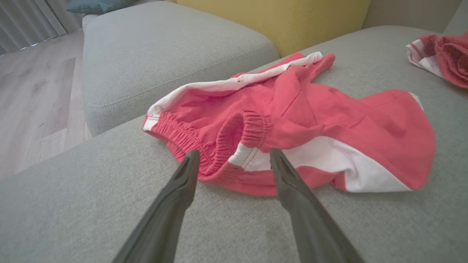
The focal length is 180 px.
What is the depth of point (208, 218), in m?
0.15
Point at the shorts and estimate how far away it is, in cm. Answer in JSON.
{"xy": [310, 117], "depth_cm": 18.0}
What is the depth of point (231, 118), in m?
0.13
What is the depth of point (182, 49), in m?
0.47
